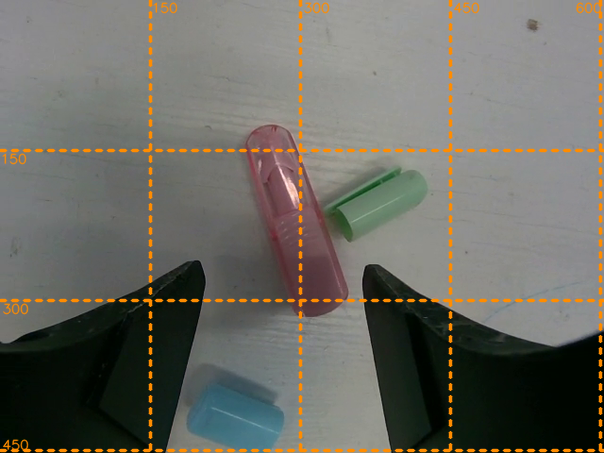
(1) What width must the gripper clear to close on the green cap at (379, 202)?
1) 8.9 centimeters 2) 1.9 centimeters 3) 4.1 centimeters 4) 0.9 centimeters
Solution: 2) 1.9 centimeters
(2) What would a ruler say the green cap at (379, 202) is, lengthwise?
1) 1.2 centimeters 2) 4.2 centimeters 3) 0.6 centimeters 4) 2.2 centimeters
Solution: 2) 4.2 centimeters
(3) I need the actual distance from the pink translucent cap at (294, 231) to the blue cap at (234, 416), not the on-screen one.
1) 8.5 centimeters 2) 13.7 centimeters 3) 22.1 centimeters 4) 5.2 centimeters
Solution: 1) 8.5 centimeters
